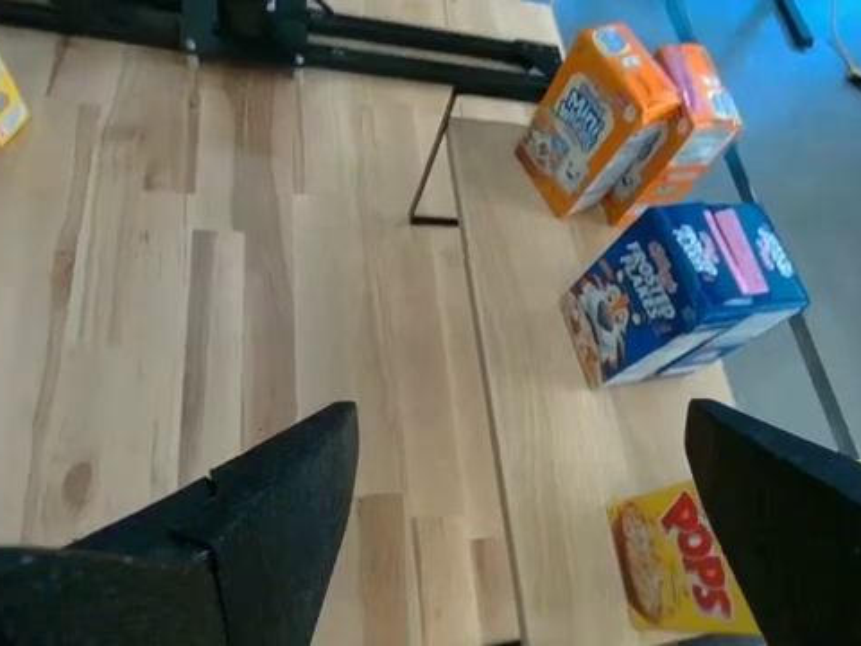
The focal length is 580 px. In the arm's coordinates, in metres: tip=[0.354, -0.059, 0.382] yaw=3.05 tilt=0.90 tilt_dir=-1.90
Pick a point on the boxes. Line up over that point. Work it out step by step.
Boxes: at (677, 286)
Going straight down, the gripper lands at: (339, 585)
Error right in the image ≈ 0.142 m
Error up in the image ≈ 0.135 m
Image right, in the arm's axes = (cos(yaw), sin(yaw)) = (cos(3.05), sin(3.05)) = (-0.996, 0.091)
Image up, in the arm's axes = (-sin(yaw), cos(yaw)) = (-0.091, -0.996)
Move = error right × image right + error up × image up = 0.142 × (-0.996, 0.091) + 0.135 × (-0.091, -0.996) = (-0.154, -0.122) m
New position = tip + move = (0.354, -0.059) + (-0.154, -0.122) = (0.200, -0.181) m
Distance to move = √((-0.154)² + (-0.122)²) = 0.196 m
Lined up to begin with (within 0.02 m)? 0.196 ≥ 0.02, so no
